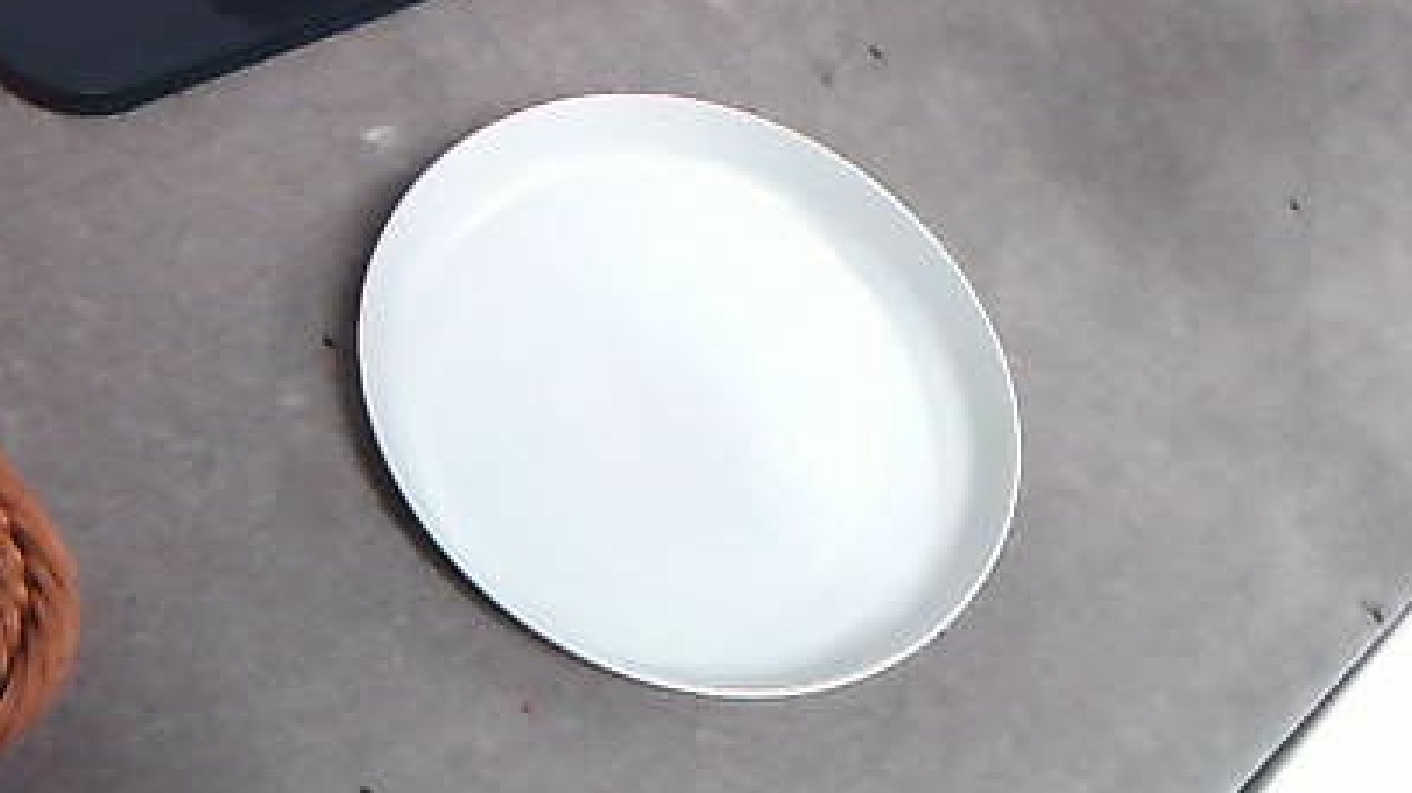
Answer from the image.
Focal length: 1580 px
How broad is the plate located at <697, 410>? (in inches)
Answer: Roughly 7.4 in.
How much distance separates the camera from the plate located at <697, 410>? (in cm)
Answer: I'd estimate 44.8 cm.
